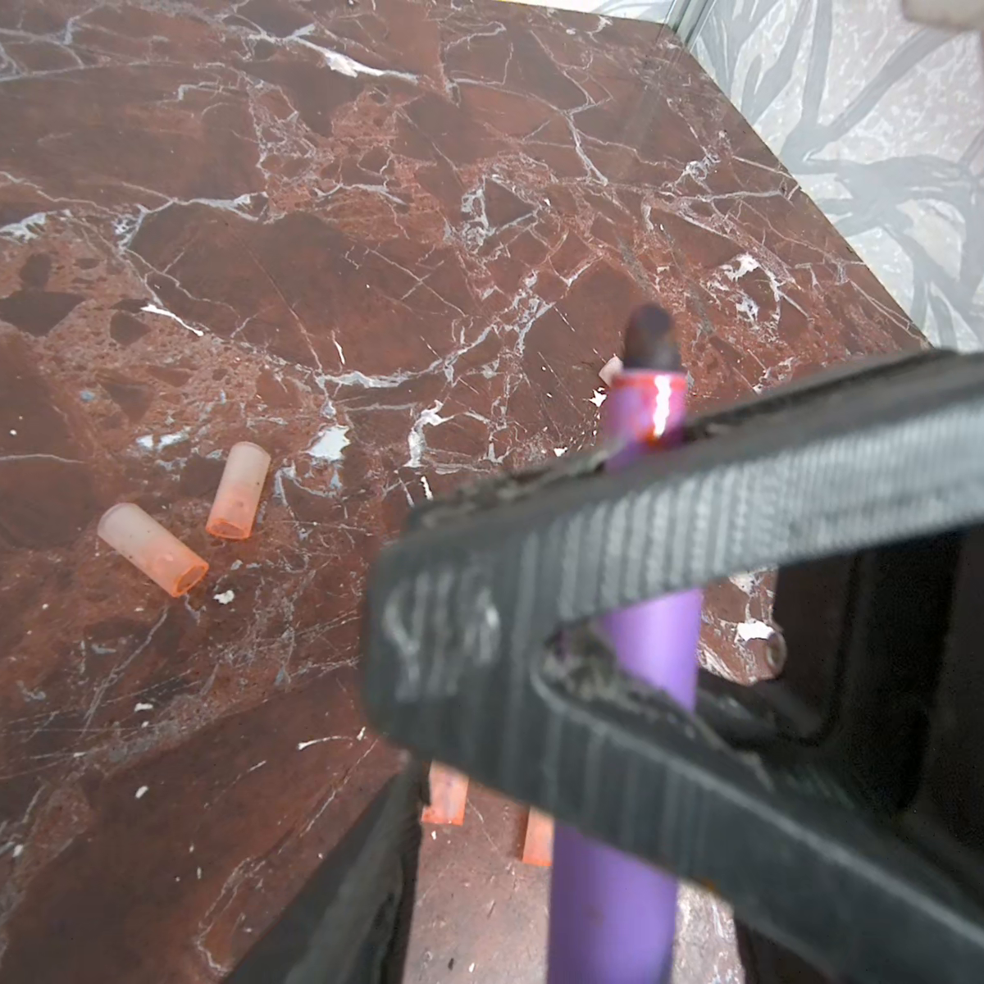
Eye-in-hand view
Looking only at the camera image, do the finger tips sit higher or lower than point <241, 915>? higher
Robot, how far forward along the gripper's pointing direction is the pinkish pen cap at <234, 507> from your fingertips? 0.137 meters
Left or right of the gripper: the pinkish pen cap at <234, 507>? left
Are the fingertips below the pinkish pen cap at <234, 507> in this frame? yes
